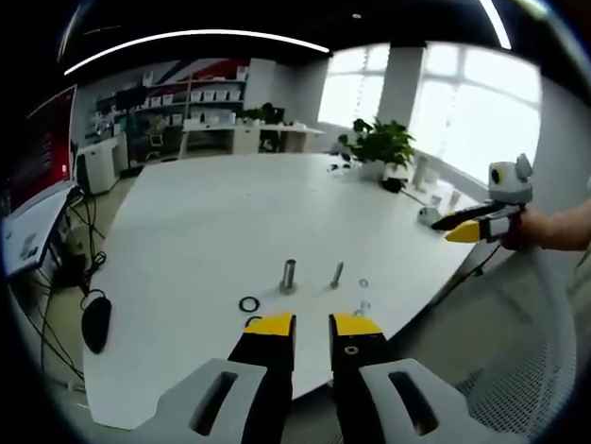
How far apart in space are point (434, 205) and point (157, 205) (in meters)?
1.246

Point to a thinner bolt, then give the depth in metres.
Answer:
(337, 274), 0.354 metres

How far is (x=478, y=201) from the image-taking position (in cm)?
164.7

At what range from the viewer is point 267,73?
428.6 centimetres

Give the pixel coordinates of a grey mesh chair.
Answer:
(523, 373)

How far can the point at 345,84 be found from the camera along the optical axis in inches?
128.91

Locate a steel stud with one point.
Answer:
(289,276)

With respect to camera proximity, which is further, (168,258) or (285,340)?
(168,258)

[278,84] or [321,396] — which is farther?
[278,84]

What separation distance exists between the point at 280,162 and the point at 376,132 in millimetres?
551

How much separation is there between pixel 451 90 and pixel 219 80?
4.937 metres

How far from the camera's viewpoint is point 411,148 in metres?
0.924

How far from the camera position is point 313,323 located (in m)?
0.297

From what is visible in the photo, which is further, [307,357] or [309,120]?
[309,120]

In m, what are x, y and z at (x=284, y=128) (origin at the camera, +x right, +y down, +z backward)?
(-0.207, -1.621, -3.199)

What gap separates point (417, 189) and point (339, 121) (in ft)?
10.362

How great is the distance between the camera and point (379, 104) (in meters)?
2.462

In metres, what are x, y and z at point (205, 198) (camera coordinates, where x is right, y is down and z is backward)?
(-0.301, -0.077, -0.617)

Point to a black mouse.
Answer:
(96, 321)

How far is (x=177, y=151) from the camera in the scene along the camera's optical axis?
13.129 feet

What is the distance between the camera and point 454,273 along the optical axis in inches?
17.17
